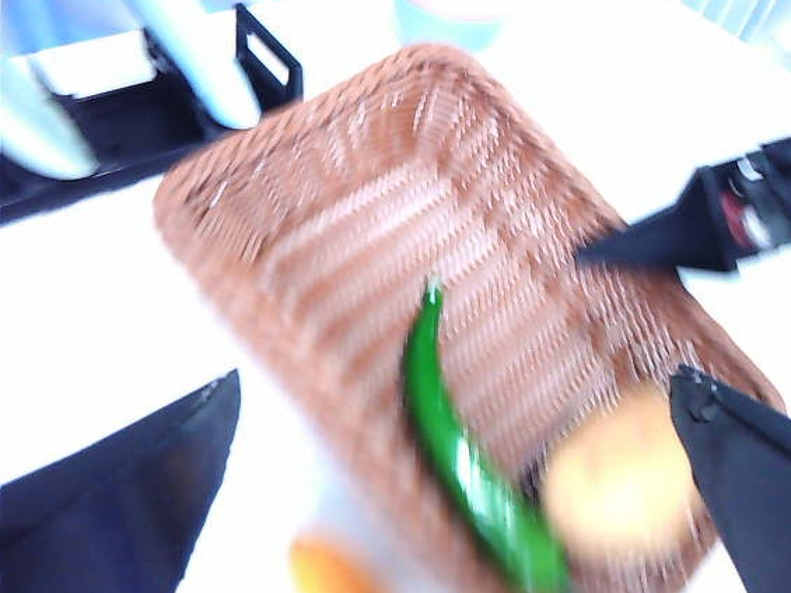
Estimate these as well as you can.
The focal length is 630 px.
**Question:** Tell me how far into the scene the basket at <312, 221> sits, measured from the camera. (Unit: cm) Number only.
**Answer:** 41.2

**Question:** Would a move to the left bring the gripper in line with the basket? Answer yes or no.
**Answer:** yes

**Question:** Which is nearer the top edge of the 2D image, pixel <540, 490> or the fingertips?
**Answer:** the fingertips

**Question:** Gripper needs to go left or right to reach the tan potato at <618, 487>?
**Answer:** right

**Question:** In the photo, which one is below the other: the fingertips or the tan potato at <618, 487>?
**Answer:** the tan potato at <618, 487>

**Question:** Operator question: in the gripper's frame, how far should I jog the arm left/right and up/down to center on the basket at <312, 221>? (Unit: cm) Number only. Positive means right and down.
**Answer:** -9.5, 4.9

